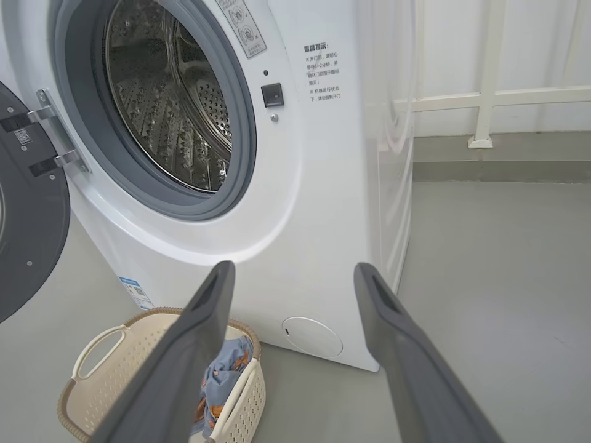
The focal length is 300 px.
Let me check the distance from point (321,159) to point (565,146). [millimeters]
About 1002 mm.
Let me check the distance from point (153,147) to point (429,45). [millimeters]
About 879 mm.
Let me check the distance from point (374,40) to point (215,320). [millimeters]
About 279 mm.
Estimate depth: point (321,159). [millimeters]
About 304 mm.
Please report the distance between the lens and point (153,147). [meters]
About 0.535 m.
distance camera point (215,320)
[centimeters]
About 8.2 cm.
